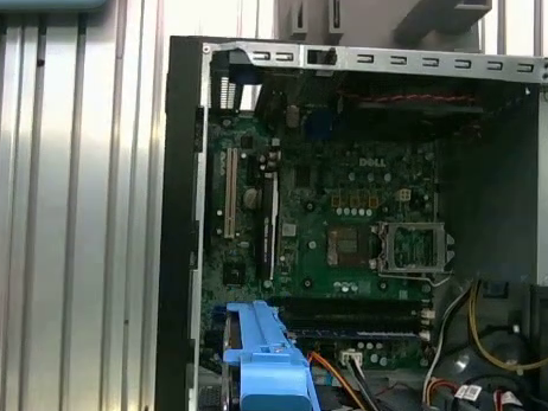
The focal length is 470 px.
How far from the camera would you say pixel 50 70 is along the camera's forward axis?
46.6 cm

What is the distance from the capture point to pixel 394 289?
1.534 feet

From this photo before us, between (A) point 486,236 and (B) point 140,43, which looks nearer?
(A) point 486,236

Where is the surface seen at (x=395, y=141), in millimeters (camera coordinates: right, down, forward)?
(119, -63, 482)

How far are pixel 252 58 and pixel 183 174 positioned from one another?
0.088 meters

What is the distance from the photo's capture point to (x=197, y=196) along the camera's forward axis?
0.302 meters

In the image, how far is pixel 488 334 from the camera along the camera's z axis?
0.484 metres

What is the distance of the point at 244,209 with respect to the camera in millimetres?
454

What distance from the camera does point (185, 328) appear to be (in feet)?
0.949

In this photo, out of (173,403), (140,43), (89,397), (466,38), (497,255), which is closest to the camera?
(173,403)

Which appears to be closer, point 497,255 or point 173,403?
point 173,403

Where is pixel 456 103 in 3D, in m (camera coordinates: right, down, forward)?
(0.124, -0.070, 0.339)

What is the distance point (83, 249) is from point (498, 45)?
48.2 centimetres

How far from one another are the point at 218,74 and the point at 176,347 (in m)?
0.201

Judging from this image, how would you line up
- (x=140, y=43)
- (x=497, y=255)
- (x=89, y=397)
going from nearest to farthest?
1. (x=497, y=255)
2. (x=89, y=397)
3. (x=140, y=43)

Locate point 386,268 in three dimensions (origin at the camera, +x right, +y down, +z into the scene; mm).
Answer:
(107, 61, 463)

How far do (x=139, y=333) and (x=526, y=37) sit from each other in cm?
51.0

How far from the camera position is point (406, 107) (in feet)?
1.103

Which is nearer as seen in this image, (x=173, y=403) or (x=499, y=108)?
(x=173, y=403)

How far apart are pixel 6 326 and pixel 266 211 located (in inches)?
11.30

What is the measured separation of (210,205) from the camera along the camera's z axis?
45.0 centimetres

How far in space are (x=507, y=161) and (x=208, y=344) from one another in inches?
11.65

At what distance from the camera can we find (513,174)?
1.222 feet
